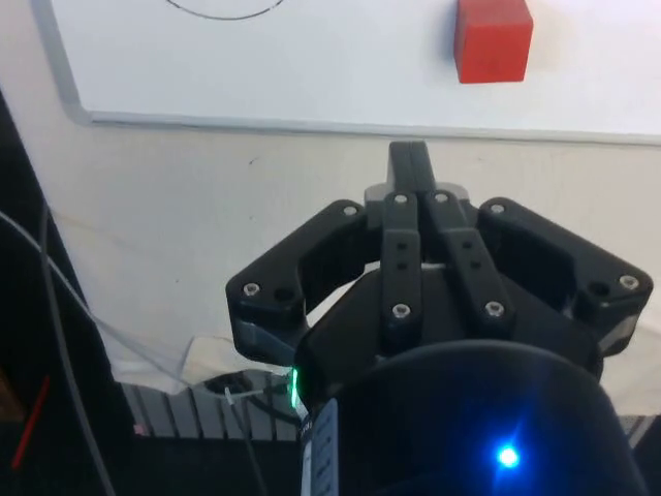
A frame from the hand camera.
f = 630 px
1. From the camera, how far is the surface at (27, 389) in m? Roughly is fine. Leave out the unit.
1.09
2. Depth check: which is nearer the camera, the surface at (21, 159) or the surface at (130, 365)?
surface at (21, 159)
3. Of the surface at (291, 340) and the surface at (398, 116), which one is farther from the camera?
surface at (398, 116)
4. Along the viewing direction, how far away is the surface at (59, 445) in m? Roughly is fine. Leave out the unit.
1.08
5. please estimate depth for the surface at (165, 162)
Answer in m. Roughly is fine. Leave out the unit.
0.64
